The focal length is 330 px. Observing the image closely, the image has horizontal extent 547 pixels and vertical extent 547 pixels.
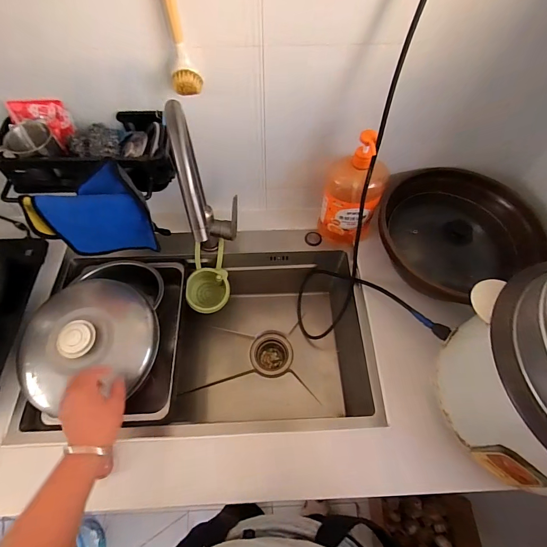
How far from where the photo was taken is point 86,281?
2.345ft

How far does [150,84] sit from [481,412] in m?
0.755

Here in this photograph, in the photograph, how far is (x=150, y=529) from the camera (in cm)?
118.7

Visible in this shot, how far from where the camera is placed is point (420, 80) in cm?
86.8

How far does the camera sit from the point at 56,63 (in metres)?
0.515

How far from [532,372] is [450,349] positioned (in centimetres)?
20.4

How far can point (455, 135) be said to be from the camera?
2.810ft

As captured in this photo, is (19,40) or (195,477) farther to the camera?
(195,477)

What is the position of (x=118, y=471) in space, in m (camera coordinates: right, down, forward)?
(-0.272, 0.349, 0.576)

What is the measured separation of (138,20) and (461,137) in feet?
2.534

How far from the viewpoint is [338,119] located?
60.7 cm

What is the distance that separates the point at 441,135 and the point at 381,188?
0.386 meters

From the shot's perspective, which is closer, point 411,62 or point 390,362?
point 390,362

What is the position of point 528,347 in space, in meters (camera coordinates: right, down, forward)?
(0.297, 0.087, 0.381)

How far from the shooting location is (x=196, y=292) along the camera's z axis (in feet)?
2.692

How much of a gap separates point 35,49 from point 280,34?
0.370 m

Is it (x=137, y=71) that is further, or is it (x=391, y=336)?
(x=391, y=336)

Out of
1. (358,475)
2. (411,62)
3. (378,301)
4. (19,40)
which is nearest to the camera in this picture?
(19,40)

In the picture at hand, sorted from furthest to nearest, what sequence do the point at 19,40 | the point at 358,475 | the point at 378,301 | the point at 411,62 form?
the point at 411,62
the point at 378,301
the point at 358,475
the point at 19,40

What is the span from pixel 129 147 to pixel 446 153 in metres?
0.796

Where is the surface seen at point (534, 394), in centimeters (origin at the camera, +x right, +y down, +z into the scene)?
(29.7, 13.8, 37.3)

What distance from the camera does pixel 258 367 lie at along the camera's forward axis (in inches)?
33.27

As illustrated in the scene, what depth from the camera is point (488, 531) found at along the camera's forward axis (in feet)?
3.189
